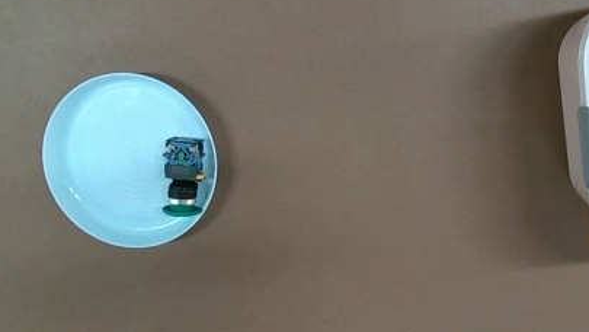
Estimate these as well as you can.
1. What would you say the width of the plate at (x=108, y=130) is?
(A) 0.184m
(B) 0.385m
(A)
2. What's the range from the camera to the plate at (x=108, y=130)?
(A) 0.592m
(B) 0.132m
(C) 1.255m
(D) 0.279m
(A)
